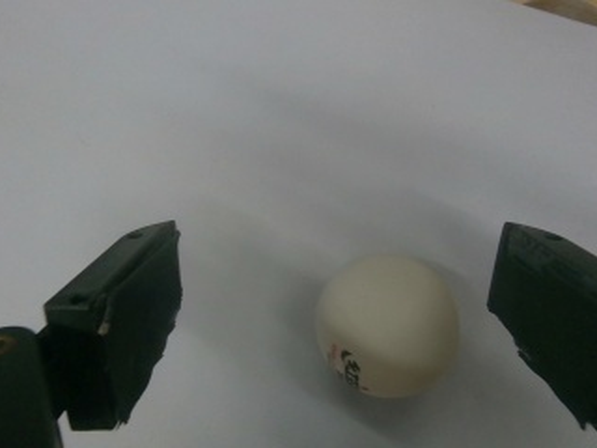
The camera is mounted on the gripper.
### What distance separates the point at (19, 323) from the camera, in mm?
Maybe 146 millimetres.

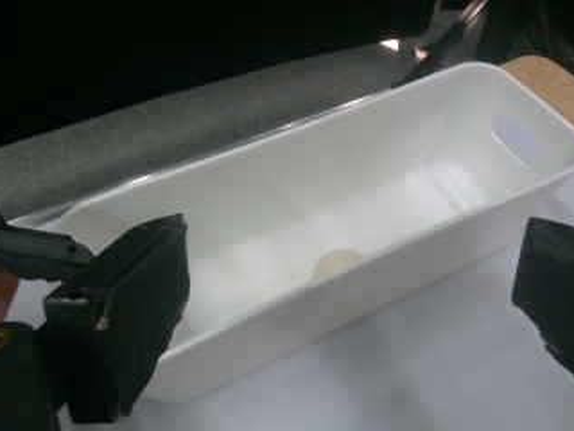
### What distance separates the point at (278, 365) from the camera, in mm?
Maybe 247 millimetres.

